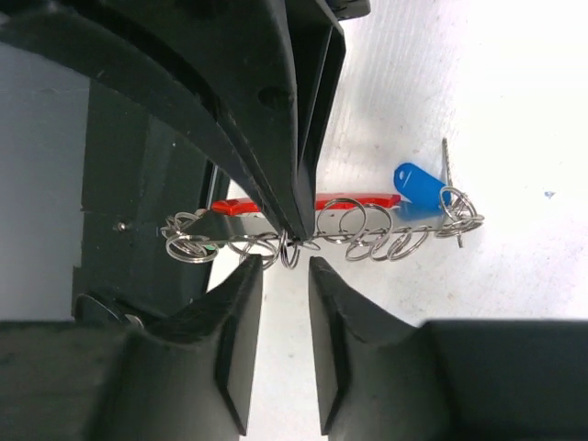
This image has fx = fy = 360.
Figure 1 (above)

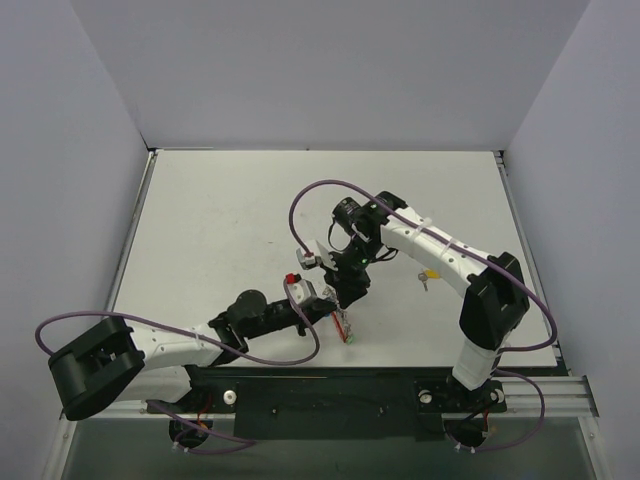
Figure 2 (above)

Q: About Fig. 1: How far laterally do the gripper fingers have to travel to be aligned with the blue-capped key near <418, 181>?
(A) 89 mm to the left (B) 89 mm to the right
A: B
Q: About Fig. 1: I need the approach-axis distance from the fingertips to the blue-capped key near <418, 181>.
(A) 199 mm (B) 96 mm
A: B
